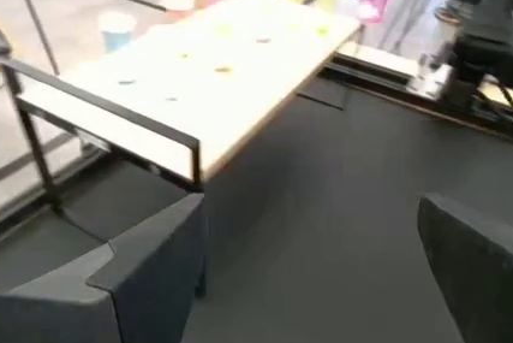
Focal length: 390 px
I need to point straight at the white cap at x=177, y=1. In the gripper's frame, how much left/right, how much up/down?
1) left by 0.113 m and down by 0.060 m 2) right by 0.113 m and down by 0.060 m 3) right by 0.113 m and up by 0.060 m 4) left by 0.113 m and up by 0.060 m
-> 4) left by 0.113 m and up by 0.060 m
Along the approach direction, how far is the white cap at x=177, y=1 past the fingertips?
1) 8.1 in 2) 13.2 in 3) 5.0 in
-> 2) 13.2 in
